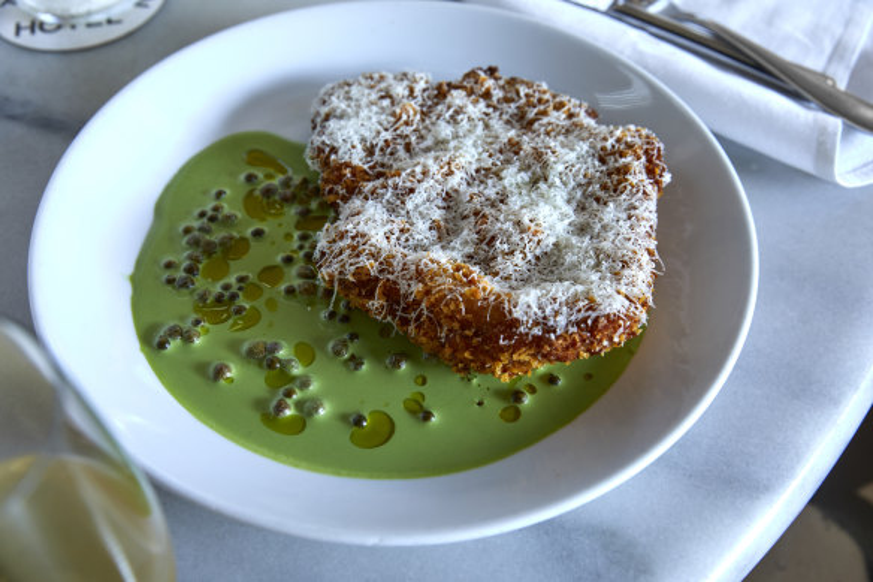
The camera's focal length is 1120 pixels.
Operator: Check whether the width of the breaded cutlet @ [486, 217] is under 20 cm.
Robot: Yes
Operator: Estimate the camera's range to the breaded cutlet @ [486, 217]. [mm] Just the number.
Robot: 424
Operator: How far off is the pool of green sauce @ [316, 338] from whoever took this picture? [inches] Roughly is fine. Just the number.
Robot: 17
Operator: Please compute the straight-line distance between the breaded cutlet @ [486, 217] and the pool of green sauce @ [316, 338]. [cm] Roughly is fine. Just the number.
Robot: 8
